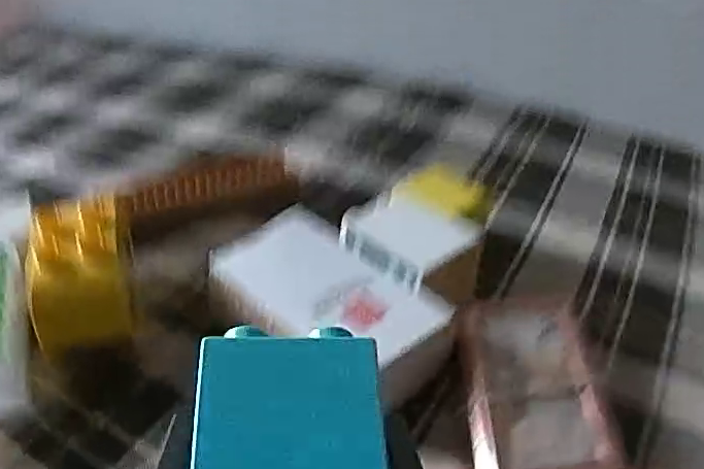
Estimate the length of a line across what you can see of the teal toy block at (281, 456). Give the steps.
Actual size ≈ 3.3 cm
Edges: (190, 455), (389, 459)
Size in the image = √((389 - 190)² + (459 - 455)²) = 199 px
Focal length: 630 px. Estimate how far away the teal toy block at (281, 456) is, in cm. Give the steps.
Depth = focal length · actual size / size in the image = 630 · 3.3 / 199 = 10.4 cm
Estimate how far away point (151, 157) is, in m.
0.320
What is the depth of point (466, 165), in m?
0.290
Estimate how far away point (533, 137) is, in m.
0.310
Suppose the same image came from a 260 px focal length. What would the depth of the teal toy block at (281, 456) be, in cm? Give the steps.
Depth = focal length · actual size / size in the image = 260 · 3.3 / 199 = 4.3 cm
